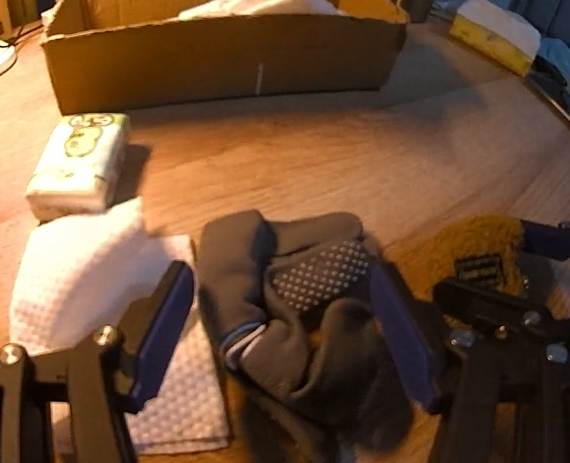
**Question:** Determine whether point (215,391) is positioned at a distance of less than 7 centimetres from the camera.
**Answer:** No.

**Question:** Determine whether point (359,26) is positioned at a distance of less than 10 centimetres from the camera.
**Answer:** No.

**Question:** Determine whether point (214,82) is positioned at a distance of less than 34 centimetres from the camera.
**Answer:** Yes.

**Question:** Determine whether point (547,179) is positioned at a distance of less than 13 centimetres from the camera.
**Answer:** No.

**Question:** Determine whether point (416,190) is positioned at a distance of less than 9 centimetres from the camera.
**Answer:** No.

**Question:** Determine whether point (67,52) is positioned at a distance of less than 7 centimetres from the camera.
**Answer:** No.

